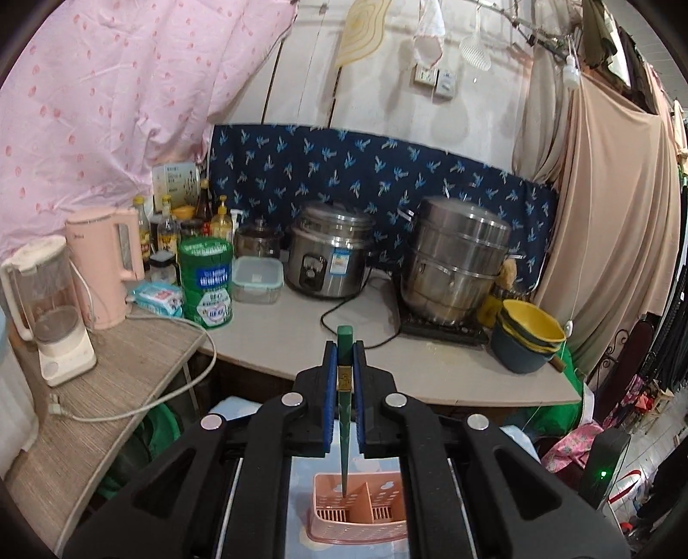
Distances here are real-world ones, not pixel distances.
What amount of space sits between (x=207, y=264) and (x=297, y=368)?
0.922 ft

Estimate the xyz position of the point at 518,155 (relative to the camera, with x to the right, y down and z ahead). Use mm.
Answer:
(762, -540, 878)

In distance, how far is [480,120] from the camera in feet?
2.829

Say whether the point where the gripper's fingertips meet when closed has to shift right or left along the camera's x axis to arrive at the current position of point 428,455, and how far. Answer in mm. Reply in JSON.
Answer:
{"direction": "right", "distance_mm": 21}

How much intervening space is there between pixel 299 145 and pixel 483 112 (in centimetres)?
79.0

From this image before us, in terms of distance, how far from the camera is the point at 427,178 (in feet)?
2.870

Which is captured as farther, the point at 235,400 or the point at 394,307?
the point at 394,307

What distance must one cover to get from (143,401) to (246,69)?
1.132 m

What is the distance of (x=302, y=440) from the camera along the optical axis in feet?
0.211

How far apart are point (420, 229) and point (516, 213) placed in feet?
1.742

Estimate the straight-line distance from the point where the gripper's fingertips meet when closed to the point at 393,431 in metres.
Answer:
0.065

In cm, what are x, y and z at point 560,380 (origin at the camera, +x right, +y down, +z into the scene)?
(69.1, 32.3, 58.4)

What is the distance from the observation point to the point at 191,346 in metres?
0.451

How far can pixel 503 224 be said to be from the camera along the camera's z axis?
585mm

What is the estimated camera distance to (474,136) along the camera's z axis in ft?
2.935

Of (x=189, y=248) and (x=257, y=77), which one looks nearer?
(x=189, y=248)

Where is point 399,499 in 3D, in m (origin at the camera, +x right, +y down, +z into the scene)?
(0.072, 0.291, 0.252)

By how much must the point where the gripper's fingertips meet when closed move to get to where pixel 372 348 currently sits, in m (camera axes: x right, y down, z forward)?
(0.067, 0.132, 0.491)

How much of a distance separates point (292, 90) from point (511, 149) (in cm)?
97.6

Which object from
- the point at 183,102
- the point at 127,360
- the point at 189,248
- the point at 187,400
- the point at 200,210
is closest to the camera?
the point at 127,360

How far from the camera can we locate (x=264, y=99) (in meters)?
0.893

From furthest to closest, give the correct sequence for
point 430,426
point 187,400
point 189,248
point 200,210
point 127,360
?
1. point 200,210
2. point 187,400
3. point 189,248
4. point 127,360
5. point 430,426

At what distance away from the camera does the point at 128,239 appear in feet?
1.324

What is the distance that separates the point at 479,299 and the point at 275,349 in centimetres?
54.5

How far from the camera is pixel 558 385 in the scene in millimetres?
561

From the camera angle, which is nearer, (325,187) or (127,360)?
(127,360)

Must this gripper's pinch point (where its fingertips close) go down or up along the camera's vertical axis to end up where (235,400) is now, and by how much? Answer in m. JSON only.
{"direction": "down", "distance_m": 0.203}
